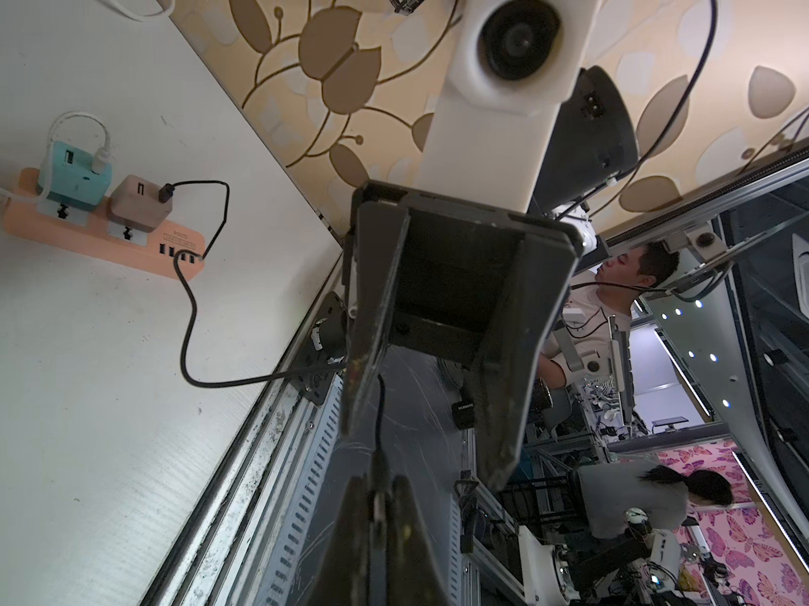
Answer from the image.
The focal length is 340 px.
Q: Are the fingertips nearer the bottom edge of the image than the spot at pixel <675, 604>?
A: No.
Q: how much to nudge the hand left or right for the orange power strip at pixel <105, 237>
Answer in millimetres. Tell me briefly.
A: Roughly 256 mm left.
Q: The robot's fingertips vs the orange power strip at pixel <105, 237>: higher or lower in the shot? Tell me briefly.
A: In the shot, the robot's fingertips appear lower than the orange power strip at pixel <105, 237>.
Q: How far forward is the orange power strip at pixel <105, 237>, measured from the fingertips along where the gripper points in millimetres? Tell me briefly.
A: 248 mm.
